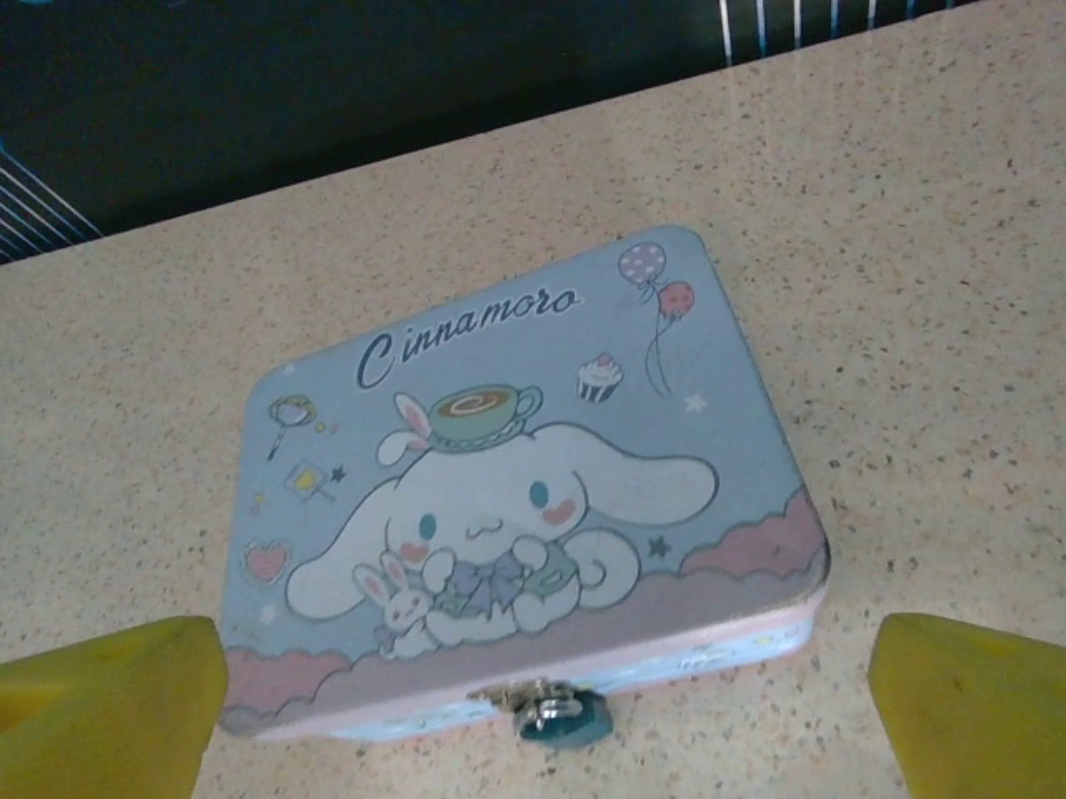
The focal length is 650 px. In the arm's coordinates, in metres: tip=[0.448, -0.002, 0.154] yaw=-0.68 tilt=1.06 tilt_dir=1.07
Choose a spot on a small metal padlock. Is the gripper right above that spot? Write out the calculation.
Small metal padlock: at (560, 716)
Where the gripper would land: (686, 744)
Gap right in the image ≈ -0.031 m
Gap up in the image ≈ 0.005 m
Image right, in the arm's axes = (cos(yaw), sin(yaw)) = (cos(-0.68), sin(-0.68)) = (0.778, -0.629)
Image up, in the arm's axes = (-sin(yaw), cos(yaw)) = (0.629, 0.778)
Move = gap right × image right + gap up × image up = -0.031 × (0.778, -0.629) + 0.005 × (0.629, 0.778) = (-0.021, 0.023) m
Target = tip + move = (0.448, -0.002) + (-0.021, 0.023) = (0.427, 0.021) m
Distance to move = √((-0.021)² + 0.023²) = 0.031 m
Lined up (within 0.02 m)? 0.031 ≥ 0.02, so no
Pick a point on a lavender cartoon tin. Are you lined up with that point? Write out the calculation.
Lavender cartoon tin: at (538, 478)
Where the gripper would land: (686, 744)
Gap right in the image ≈ -0.023 m
Gap up in the image ≈ 0.061 m
Image right, in the arm's axes = (cos(yaw), sin(yaw)) = (cos(-0.68), sin(-0.68)) = (0.778, -0.629)
Image up, in the arm's axes = (-sin(yaw), cos(yaw)) = (0.629, 0.778)
Move = gap right × image right + gap up × image up = -0.023 × (0.778, -0.629) + 0.061 × (0.629, 0.778) = (0.020, 0.062) m
Target = tip + move = (0.448, -0.002) + (0.020, 0.062) = (0.468, 0.060) m
Distance to move = √(0.020² + 0.062²) = 0.065 m
Lined up (within 0.02 m)? 0.065 ≥ 0.02, so no
